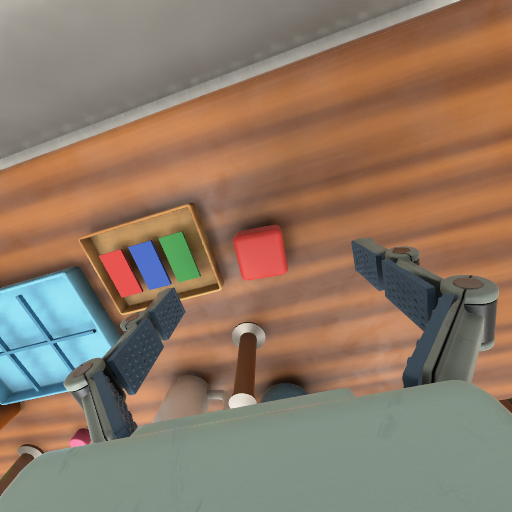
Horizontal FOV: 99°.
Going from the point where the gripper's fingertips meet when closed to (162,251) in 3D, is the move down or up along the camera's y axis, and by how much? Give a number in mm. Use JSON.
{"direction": "up", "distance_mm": 23}

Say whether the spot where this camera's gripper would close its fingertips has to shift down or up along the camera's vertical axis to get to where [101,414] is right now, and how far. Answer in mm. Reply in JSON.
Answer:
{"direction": "down", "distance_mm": 37}

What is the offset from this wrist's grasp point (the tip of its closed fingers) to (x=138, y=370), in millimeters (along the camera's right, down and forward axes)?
(-69, 44, -52)

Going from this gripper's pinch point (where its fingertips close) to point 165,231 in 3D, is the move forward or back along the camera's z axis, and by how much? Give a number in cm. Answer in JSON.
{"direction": "forward", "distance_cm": 7.1}

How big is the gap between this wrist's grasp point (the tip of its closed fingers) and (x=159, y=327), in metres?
0.080

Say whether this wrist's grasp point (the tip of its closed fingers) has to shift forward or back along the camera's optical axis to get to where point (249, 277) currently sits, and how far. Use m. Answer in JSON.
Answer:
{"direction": "forward", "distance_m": 0.057}

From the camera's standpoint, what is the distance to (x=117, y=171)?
0.734 ft

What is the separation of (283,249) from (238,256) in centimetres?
4.6

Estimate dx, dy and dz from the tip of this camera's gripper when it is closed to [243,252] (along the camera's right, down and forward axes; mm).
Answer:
(-18, -21, 48)

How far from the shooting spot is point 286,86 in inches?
7.70

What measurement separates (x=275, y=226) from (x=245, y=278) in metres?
0.062

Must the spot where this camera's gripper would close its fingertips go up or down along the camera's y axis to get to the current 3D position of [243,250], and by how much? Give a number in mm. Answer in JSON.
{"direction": "up", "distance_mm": 23}

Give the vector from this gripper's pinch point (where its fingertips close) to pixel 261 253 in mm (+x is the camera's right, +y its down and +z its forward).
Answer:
(0, -20, 48)

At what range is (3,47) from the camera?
1.298 ft

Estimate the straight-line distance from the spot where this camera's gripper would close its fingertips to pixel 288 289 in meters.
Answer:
0.102

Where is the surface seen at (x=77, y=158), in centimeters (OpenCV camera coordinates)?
(-18.1, -9.9, 22.1)

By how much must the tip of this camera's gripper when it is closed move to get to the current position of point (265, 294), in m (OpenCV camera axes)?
(0.006, 0.029, 0.097)

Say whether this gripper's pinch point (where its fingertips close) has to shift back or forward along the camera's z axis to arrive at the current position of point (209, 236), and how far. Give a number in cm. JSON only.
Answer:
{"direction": "forward", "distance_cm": 7.4}

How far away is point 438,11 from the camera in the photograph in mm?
178

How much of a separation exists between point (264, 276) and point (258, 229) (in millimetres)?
49
